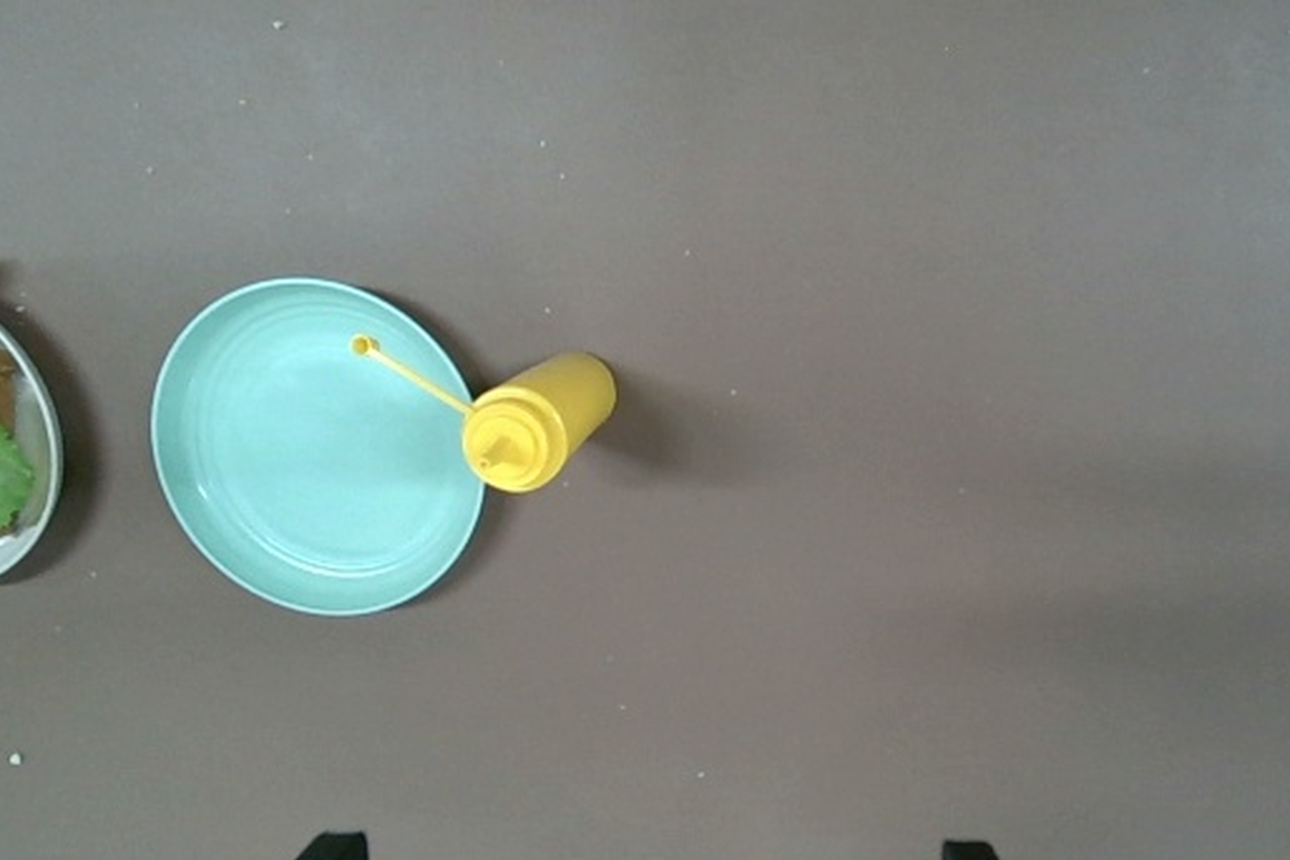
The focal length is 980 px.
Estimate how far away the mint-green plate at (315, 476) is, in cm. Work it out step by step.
Actual span: about 19.7 cm
Edges: (291, 280), (338, 614)
Apparent span = sqrt((338 - 291)^2 + (614 - 280)^2) = 337 px
Depth = focal length * actual span / apparent span = 980 * 19.7 / 337 = 57.3 cm
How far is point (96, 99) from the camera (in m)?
0.540
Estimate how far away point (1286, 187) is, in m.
0.506
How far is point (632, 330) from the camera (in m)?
0.551
